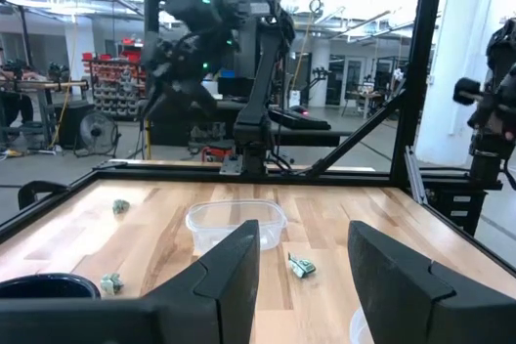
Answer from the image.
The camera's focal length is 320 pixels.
- How far is the round bin located at (46, 284) from the fingertips, broken down into sideways, up-down and forward-back? (in cm) A rough figure will do. Use a full sentence.
- The three-part move needed to put the fingertips on the round bin located at (46, 284) is 21 cm to the left, 12 cm down and 12 cm forward.
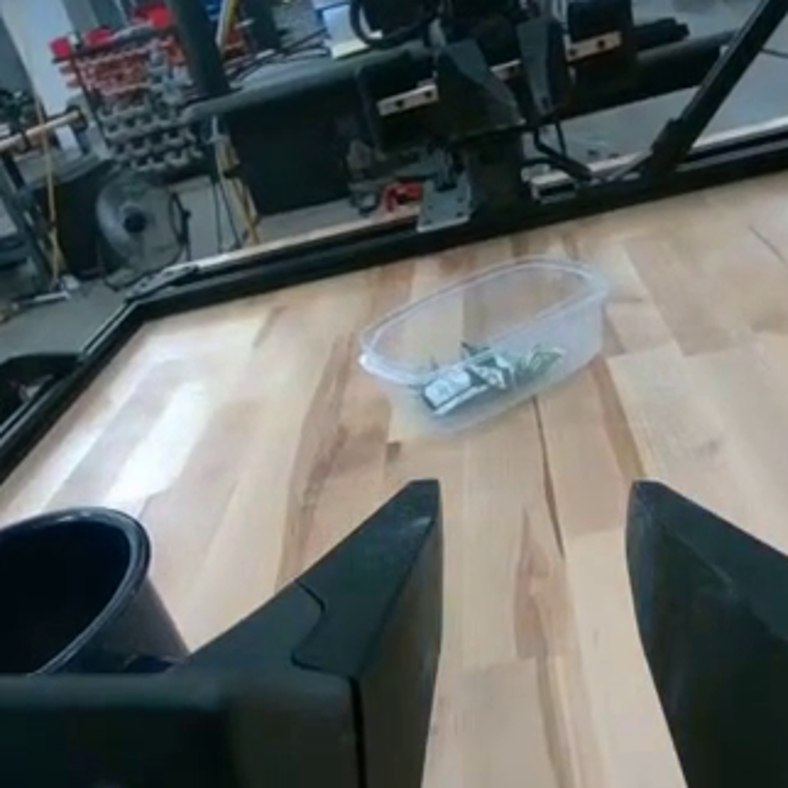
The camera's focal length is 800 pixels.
- How far is the round bin located at (35, 603) from the fingertips, broken down into sideways, up-down and forward-back? (in cm) A rough figure will do. Use a full sentence.
- The three-part move needed to put the fingertips on the round bin located at (35, 603) is 16 cm to the left, 11 cm down and 14 cm forward.
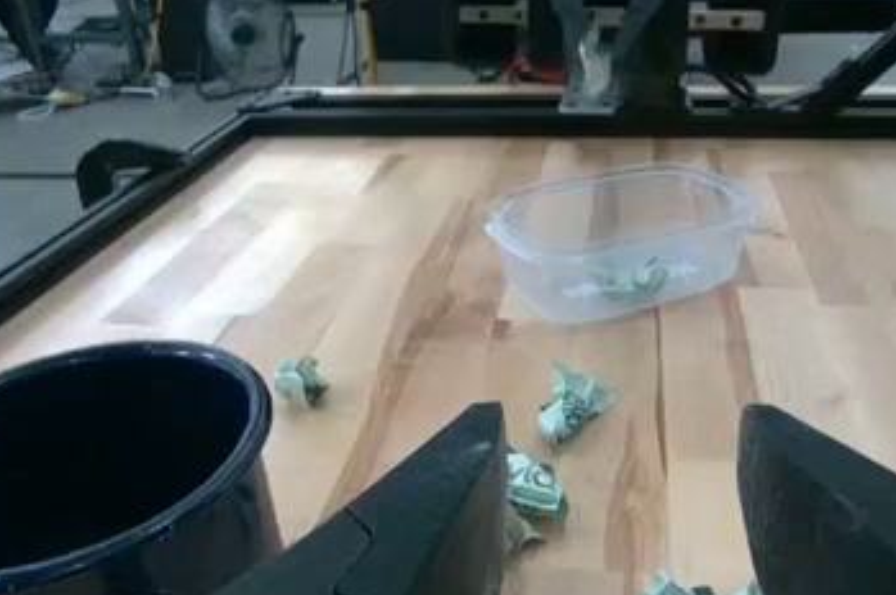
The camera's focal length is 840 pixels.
- How far is the round bin located at (65, 491) from the fingertips, broken down into sideways, up-down and forward-back? (in cm) A rough figure will do. Use a full sentence.
- The three-part move needed to put the fingertips on the round bin located at (65, 491) is 17 cm to the left, 10 cm down and 13 cm forward.
